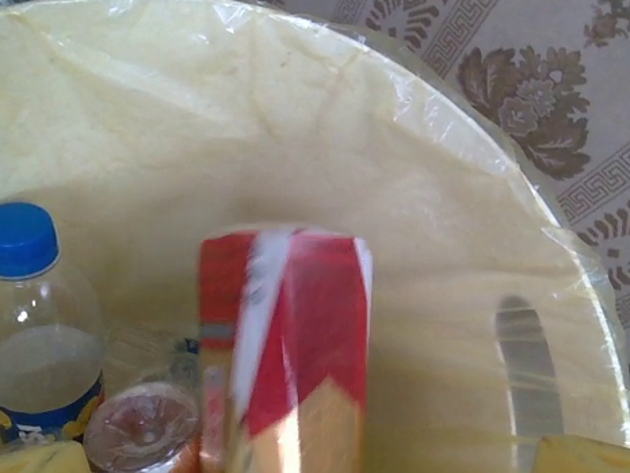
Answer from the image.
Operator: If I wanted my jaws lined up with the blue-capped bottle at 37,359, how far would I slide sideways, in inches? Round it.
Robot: 5 in left.
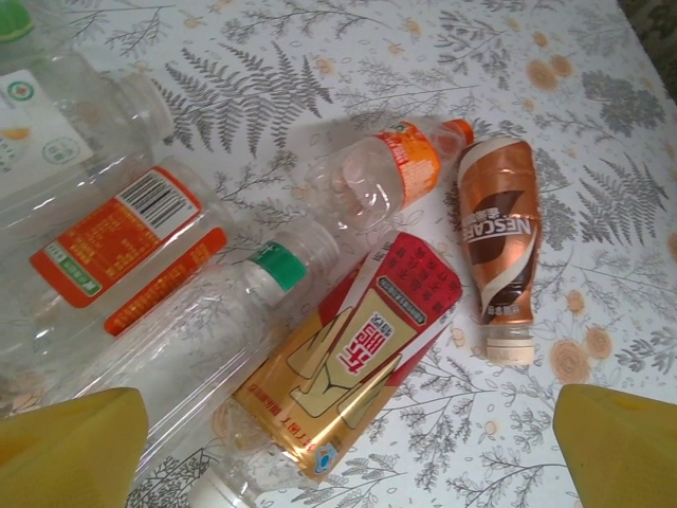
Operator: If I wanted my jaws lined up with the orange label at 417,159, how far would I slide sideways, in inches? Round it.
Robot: 2 in right.
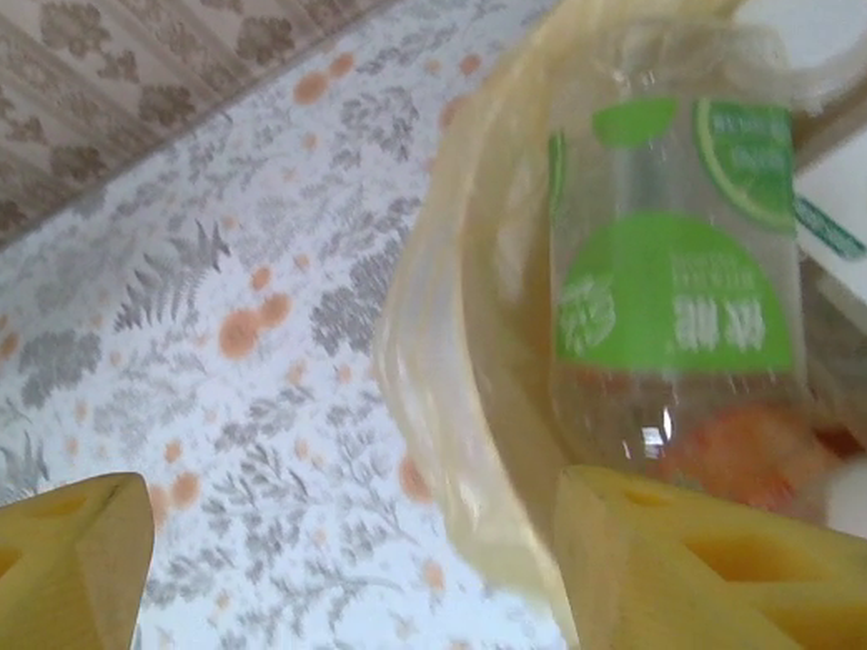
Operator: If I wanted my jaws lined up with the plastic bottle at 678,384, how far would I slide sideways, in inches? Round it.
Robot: 3 in right.
